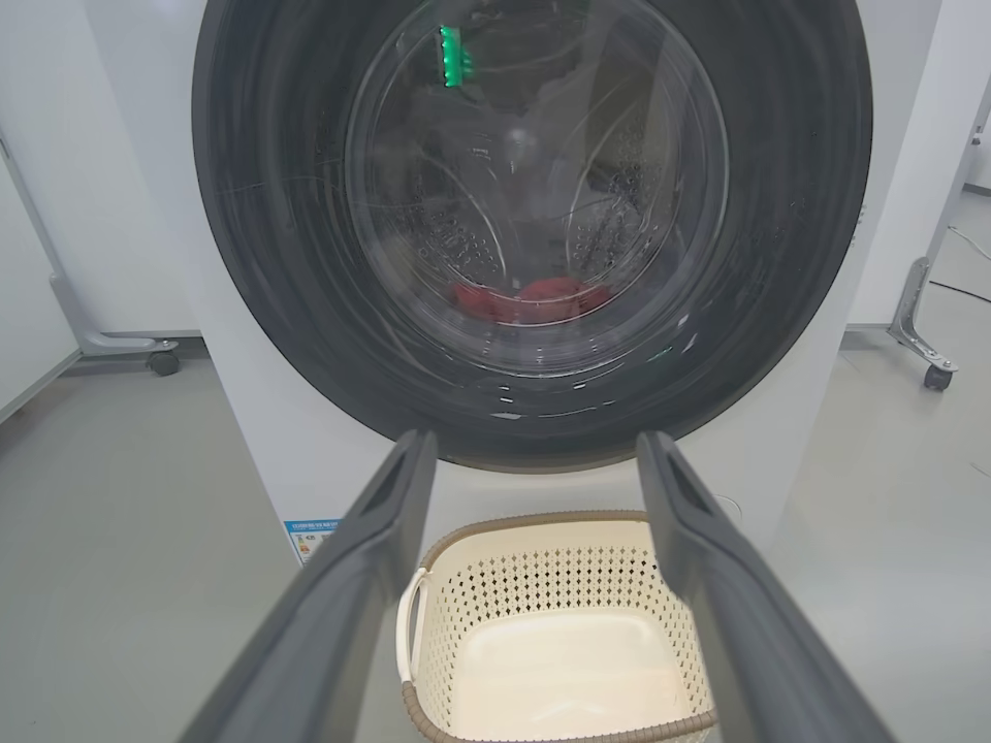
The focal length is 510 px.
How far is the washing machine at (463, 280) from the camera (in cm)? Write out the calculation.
Physical size: about 53.7 cm
Edge pixels: (186, 280), (856, 280)
Size in pixels = 856 - 186 = 670 px
Depth = focal length * physical size / size in pixels = 510 * 53.7 / 670 = 40.9 cm
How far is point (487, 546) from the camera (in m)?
0.507
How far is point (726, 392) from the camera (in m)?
0.420
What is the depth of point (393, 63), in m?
0.338
